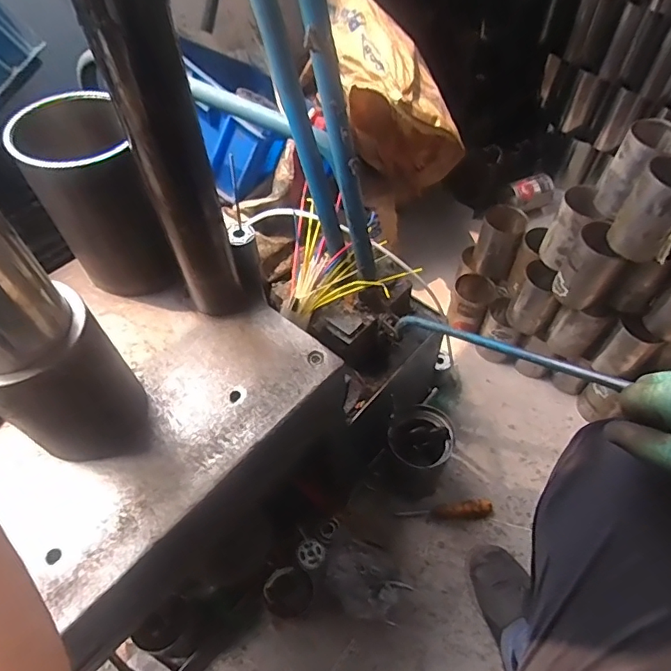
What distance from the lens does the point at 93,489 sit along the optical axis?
497 millimetres

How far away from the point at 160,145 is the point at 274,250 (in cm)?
35.4

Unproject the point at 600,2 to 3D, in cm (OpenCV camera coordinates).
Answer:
(65.2, -80.2, 121.1)

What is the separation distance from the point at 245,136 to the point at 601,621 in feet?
2.580

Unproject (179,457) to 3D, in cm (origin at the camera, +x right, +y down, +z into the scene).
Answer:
(-16.2, 13.1, 51.1)

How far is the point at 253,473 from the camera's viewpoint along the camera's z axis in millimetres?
836

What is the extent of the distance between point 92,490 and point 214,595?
0.387 metres

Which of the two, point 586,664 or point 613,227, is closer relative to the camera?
point 586,664

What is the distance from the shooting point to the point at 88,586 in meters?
0.436

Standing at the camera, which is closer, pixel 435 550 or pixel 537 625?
pixel 537 625

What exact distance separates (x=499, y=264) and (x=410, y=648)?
77.3 centimetres

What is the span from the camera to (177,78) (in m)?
0.437

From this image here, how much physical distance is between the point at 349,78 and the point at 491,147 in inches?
22.39

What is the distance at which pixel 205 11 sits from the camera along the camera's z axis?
1.066 m

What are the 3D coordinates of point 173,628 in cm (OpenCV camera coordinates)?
(-25.7, 47.3, 75.3)

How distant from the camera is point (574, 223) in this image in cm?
83.7

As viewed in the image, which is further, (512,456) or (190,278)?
(512,456)

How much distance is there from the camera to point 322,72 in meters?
0.512

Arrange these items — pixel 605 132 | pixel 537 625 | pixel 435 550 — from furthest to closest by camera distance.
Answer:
pixel 605 132, pixel 435 550, pixel 537 625

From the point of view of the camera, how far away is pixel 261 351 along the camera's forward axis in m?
0.595

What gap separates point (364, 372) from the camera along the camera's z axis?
30.28 inches

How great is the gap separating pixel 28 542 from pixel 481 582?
26.16 inches

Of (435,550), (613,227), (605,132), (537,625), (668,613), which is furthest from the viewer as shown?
(605,132)
